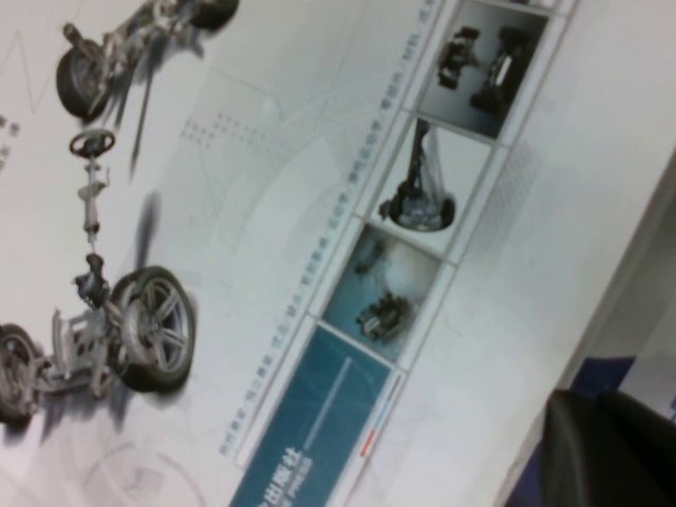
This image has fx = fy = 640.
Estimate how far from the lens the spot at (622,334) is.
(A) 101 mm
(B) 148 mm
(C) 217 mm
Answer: B
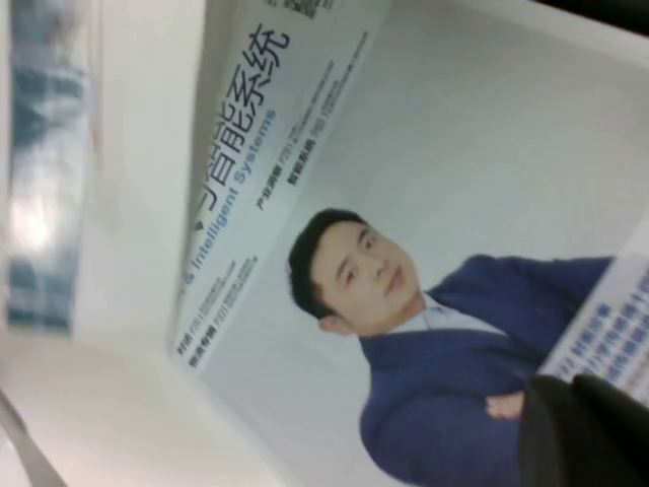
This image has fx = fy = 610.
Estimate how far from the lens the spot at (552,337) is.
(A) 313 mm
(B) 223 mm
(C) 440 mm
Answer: B
